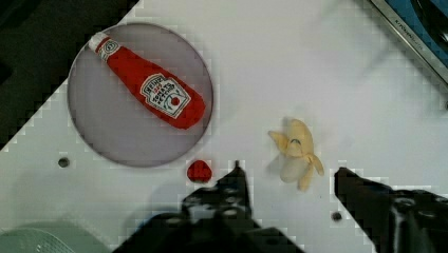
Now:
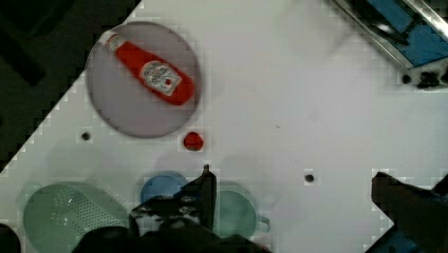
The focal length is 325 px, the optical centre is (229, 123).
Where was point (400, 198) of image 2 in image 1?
on the gripper
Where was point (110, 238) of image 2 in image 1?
on the gripper
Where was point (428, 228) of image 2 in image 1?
on the gripper
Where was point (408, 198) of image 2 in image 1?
on the gripper
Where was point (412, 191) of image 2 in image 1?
on the gripper
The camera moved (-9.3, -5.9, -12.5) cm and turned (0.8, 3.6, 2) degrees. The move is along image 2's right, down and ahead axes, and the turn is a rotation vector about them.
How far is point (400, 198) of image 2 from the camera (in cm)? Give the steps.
In image 1: it moves with the camera, so can't triangulate
Estimated depth: about 14.1 cm
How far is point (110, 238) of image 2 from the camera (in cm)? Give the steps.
In image 1: it moves with the camera, so can't triangulate
Estimated depth: about 9.1 cm
